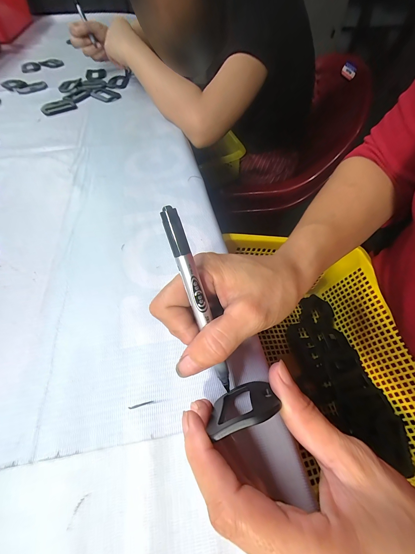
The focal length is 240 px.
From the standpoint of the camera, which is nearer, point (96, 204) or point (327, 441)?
point (327, 441)

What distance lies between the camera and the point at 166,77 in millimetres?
401

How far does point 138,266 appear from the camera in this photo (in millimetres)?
242

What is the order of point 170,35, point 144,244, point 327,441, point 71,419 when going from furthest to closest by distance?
point 170,35 → point 144,244 → point 71,419 → point 327,441

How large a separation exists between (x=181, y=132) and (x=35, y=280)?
12.66 inches

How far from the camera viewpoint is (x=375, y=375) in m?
0.323

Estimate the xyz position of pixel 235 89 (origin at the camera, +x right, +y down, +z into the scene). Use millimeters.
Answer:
(45, -299, 387)

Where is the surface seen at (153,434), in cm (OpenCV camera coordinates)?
(-3.5, 10.3, 15.9)

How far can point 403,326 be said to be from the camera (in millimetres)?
255

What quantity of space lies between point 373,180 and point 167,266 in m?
0.219

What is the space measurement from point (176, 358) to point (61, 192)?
26.3 cm

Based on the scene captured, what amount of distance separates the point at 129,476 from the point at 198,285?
124 millimetres

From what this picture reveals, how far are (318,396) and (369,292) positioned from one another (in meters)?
0.159

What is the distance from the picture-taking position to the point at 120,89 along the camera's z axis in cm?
50.0

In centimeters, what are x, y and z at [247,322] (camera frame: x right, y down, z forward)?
(2.3, 2.6, 13.8)

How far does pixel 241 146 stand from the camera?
642 mm

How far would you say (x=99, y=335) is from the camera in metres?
0.200

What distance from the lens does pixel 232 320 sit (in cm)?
13.9

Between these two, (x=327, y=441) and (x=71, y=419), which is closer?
(x=327, y=441)

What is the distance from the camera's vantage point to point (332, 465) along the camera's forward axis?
0.369 ft

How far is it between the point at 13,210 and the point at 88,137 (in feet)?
0.575

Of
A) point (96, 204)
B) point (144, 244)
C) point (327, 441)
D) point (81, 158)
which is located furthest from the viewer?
point (81, 158)

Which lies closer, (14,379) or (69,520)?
(69,520)
